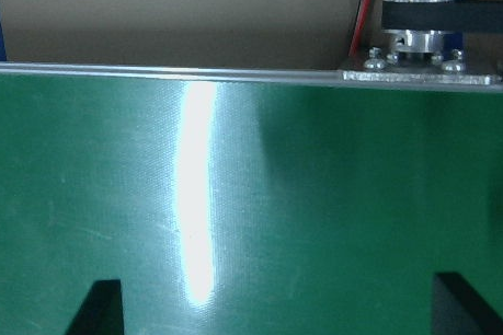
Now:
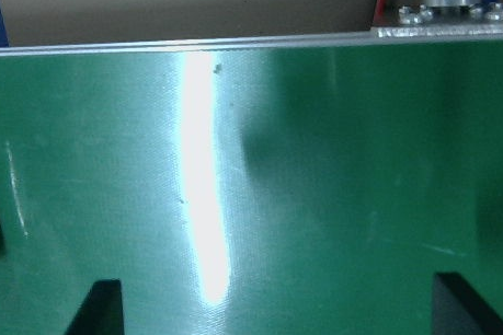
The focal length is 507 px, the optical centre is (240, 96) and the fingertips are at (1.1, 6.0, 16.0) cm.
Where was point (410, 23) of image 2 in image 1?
[373, 68]
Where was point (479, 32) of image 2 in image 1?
[433, 81]
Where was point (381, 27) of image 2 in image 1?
[346, 70]
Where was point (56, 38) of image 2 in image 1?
[55, 54]
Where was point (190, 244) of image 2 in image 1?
[178, 250]
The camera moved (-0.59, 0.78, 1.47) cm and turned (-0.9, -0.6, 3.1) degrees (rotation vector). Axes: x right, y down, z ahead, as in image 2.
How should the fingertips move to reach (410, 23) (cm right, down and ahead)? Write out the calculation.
Same point in image 1: (373, 68)
Lens distortion: small
Corrected for the turn = (373, 68) rotated by (0.9, 0.6, -3.1) degrees = (377, 53)
Disparity in x = 377 - 410 = -33 px
Pixels from centre = 377 - 240 = 137 px
Depth = (focal length × move right - pixels from centre × move ahead) / disparity = (507 × (-0.59) - 137 × 1.47) / (-33) = (-299.13 - 201.39) / (-33) = -500.52 / (-33) = 15.2 cm
Right of the camera = (x - centre x) × depth / focal length = (410 - 240) × 15.2 / 507 = 5.1 cm
Down from the camera = (y - centre y) × depth / focal length = (23 - 96) × 15.2 / 507 = -2.2 cm
Offset = (right, down, depth) - fingertips = (5.1, -2.2, 15.2) - (1.1, 6.0, 16.0) = (4.0, -8.2, -0.8) cm
If I closed now, would that point be between the fingertips? no
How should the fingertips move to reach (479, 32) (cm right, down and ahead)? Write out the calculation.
Same point in image 1: (433, 81)
Lens distortion: small
Corrected for the turn = (433, 81) rotated by (0.9, 0.6, -3.1) degrees = (438, 62)
Disparity in x = 438 - 479 = -41 px
Pixels from centre = 438 - 240 = 198 px
Depth = (focal length × move right - pixels from centre × move ahead) / disparity = (507 × (-0.59) - 198 × 1.47) / (-41) = (-299.13 - 291.06) / (-41) = -590.19 / (-41) = 14.4 cm
Right of the camera = (x - centre x) × depth / focal length = (479 - 240) × 14.4 / 507 = 6.8 cm
Down from the camera = (y - centre y) × depth / focal length = (32 - 96) × 14.4 / 507 = -1.8 cm
Offset = (right, down, depth) - fingertips = (6.8, -1.8, 14.4) - (1.1, 6.0, 16.0) = (5.7, -7.8, -1.6) cm
If I closed now, would that point be between the fingertips? no
